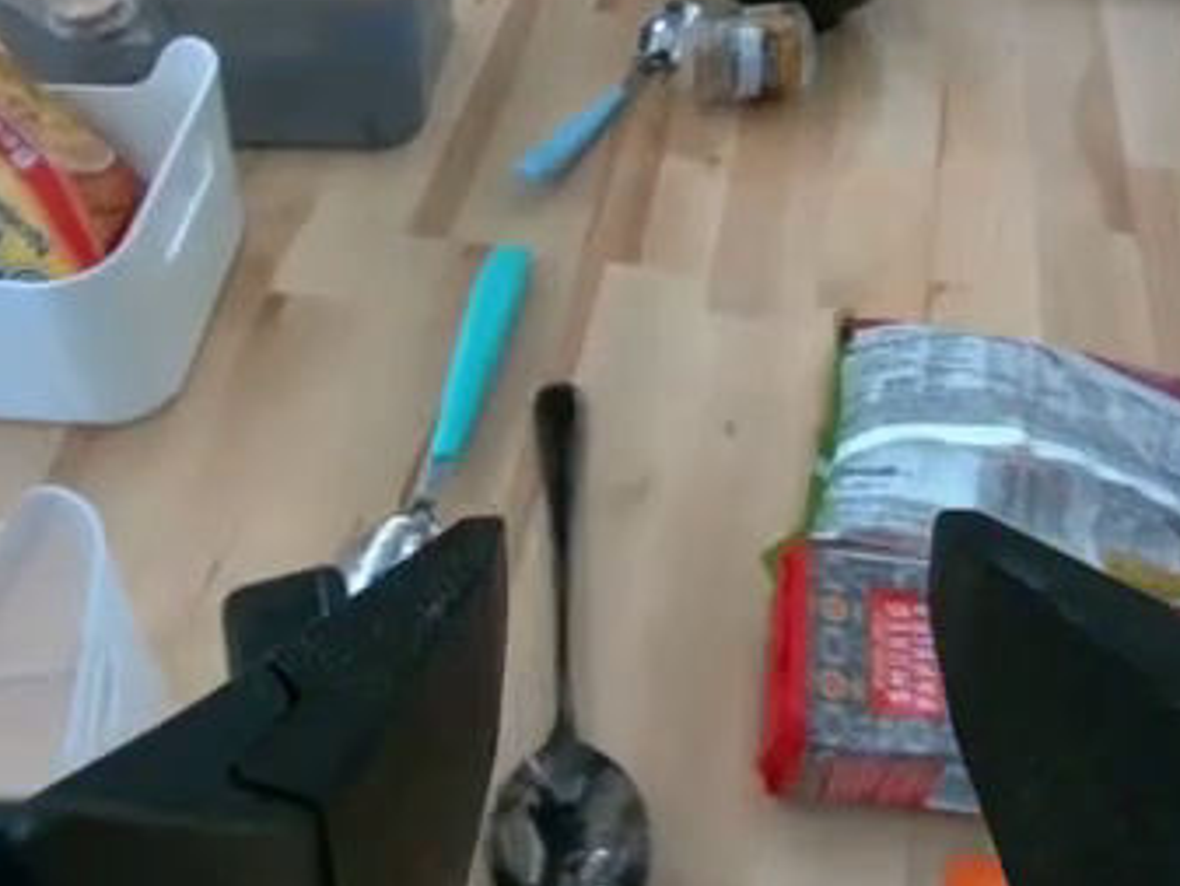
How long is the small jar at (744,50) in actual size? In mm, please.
Approx. 65 mm.
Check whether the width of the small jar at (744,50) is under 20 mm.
No.
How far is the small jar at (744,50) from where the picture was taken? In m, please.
Approx. 0.526 m.
